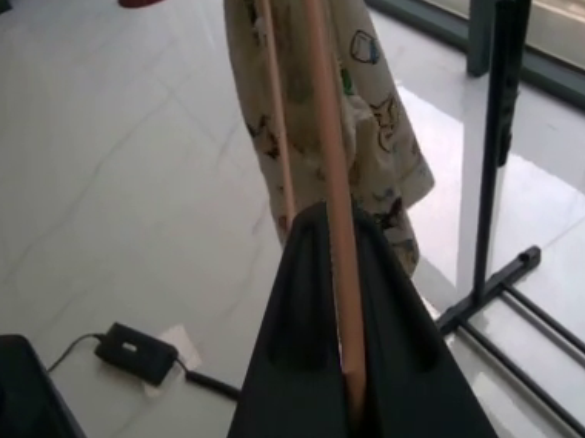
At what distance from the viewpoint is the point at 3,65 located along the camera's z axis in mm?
2598

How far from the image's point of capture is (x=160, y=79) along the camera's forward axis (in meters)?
2.12

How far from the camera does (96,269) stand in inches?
60.27

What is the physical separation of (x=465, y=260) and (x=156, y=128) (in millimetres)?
1241

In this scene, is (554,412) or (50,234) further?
(50,234)

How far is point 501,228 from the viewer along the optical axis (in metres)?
1.31

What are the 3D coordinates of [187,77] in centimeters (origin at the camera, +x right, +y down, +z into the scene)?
(-43.5, -58.5, 207.8)

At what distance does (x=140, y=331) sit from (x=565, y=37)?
5.025 feet

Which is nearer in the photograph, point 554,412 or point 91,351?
point 554,412

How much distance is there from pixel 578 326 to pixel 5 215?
1845mm

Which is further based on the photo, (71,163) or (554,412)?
(71,163)

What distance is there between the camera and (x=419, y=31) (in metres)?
1.93

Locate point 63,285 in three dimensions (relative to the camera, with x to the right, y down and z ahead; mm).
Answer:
(-702, 204, 1522)

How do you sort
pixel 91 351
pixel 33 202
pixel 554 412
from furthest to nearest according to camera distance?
1. pixel 33 202
2. pixel 91 351
3. pixel 554 412

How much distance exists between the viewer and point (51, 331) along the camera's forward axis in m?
1.42

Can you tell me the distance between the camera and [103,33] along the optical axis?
8.298 feet

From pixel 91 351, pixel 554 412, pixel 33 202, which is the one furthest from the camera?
pixel 33 202

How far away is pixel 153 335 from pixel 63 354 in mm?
267

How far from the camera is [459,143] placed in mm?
1525

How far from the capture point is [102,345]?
4.354 ft

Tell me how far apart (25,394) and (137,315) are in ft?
3.16

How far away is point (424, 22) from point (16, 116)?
1793 millimetres

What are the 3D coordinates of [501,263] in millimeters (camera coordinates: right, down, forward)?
(524, 113, 1248)
